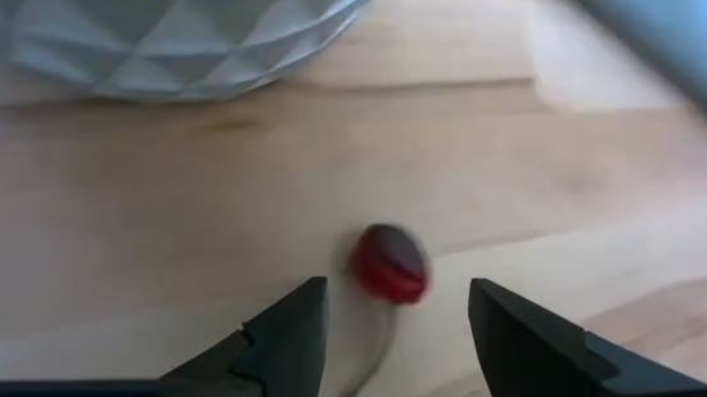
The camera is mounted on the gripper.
Carrying the white pot at (165, 39) to the cherry means a horizontal move to the right in the frame.
the on-screen vertical direction for getting the cherry to the white pot at (165, 39) is up
the cherry is the destination; in depth from the camera, the white pot at (165, 39) goes farther
